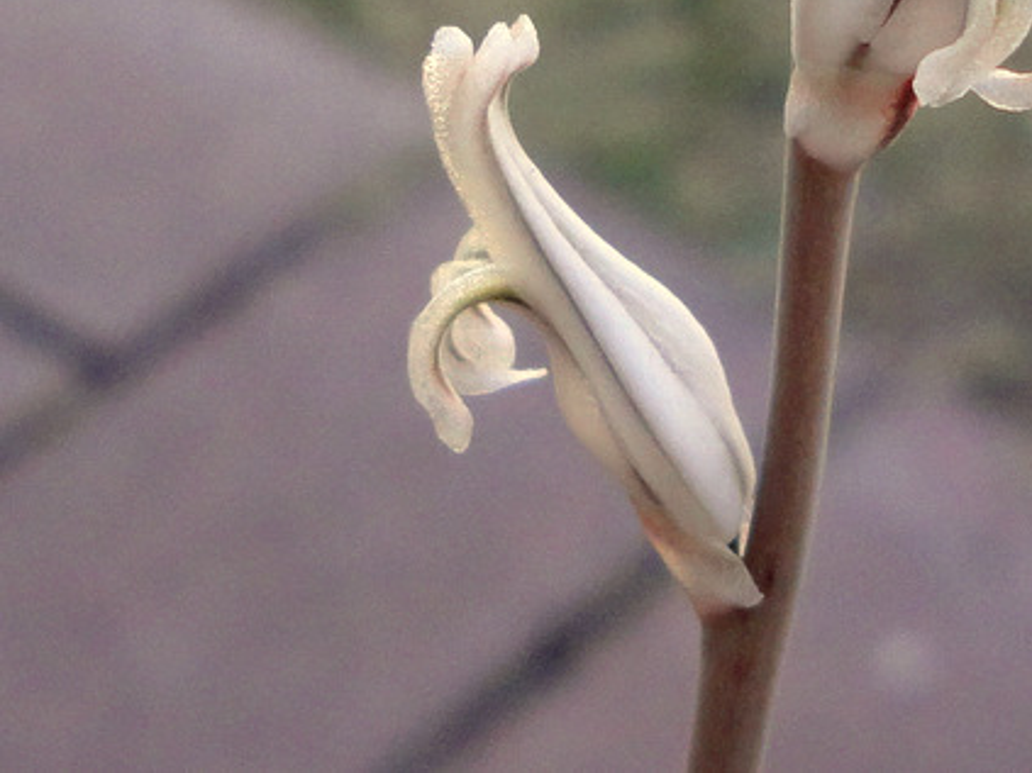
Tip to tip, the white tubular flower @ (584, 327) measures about 16 millimetres.
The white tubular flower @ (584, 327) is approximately 7 millimetres in width.
